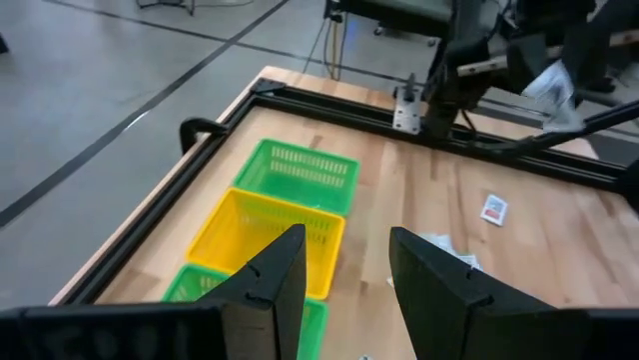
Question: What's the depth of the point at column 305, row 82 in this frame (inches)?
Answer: 29.0 inches

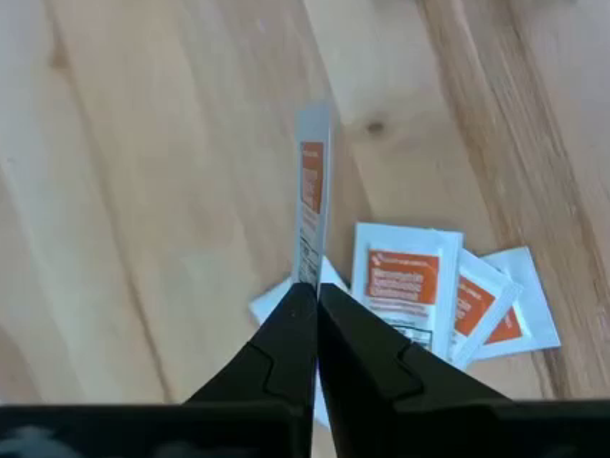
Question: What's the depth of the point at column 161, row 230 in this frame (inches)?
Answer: 6.7 inches

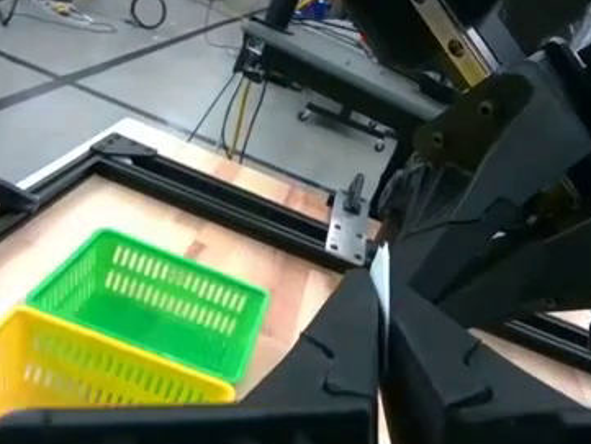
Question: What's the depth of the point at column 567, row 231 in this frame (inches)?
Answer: 5.2 inches

